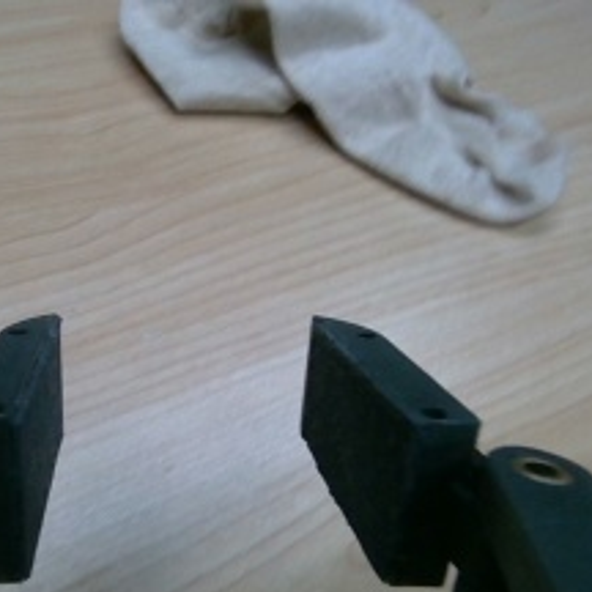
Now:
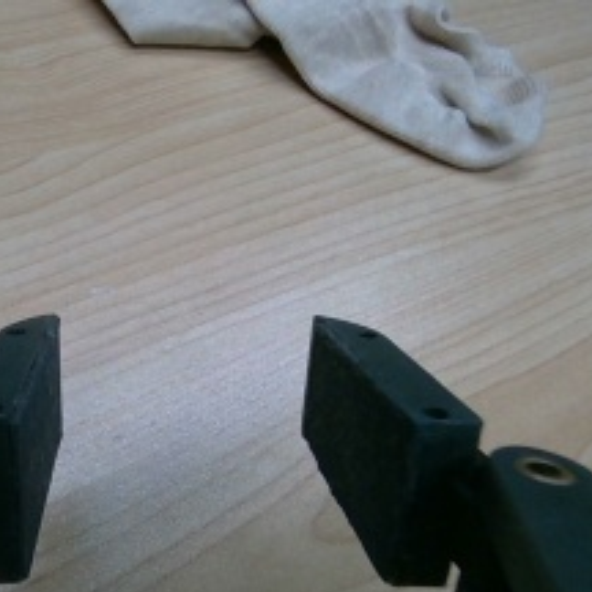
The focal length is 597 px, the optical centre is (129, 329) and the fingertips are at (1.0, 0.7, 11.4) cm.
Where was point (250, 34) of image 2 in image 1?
[286, 101]
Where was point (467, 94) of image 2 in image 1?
[491, 155]
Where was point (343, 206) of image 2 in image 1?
[375, 259]
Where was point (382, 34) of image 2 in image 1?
[409, 100]
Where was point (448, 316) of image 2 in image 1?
[474, 362]
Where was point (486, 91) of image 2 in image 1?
[509, 152]
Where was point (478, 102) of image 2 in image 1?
[501, 162]
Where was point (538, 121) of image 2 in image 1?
[560, 180]
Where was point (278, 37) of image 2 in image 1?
[311, 104]
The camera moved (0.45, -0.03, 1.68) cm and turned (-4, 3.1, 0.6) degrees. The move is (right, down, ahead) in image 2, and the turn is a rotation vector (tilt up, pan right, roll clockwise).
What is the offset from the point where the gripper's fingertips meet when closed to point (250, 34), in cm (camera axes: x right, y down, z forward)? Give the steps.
Same point in image 1: (286, 101)
Lens distortion: small
Corrected for the turn = (286, 101) rotated by (4, -3.1, -0.6) degrees = (253, 54)
Shift in y = 54 - 34 = 20 px
Pixels from centre = 54 - 329 = -275 px
Depth = (focal length · move down - pixels from centre · move ahead) / shift = (597 · (-0.03) - (-275) · 1.68) / 20 = (-17.91 - (-462)) / 20 = 444.09 / 20 = 22.2 cm
Right of the camera ≈ 4.6 cm
Down from the camera ≈ -11.1 cm
Offset = (right, down, depth) - fingertips = (4.6, -11.1, 22.2) - (1.0, 0.7, 11.4) = (3.6, -11.8, 10.8) cm
Between the fingers? no
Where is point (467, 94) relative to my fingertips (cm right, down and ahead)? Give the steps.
Same point in image 1: (491, 155)
Lens distortion: small
Corrected for the turn = (491, 155) rotated by (4, -3.1, -0.6) degrees = (454, 111)
Shift in y = 111 - 94 = 17 px
Pixels from centre = 111 - 329 = -218 px
Depth = (focal length · move down - pixels from centre · move ahead) / shift = (597 · (-0.03) - (-218) · 1.68) / 17 = (-17.91 - (-366.24)) / 17 = 348.33 / 17 = 20.5 cm
Right of the camera ≈ 11.7 cm
Down from the camera ≈ -8.2 cm
Offset = (right, down, depth) - fingertips = (11.7, -8.2, 20.5) - (1.0, 0.7, 11.4) = (10.7, -8.9, 9.1) cm
Between the fingers? no
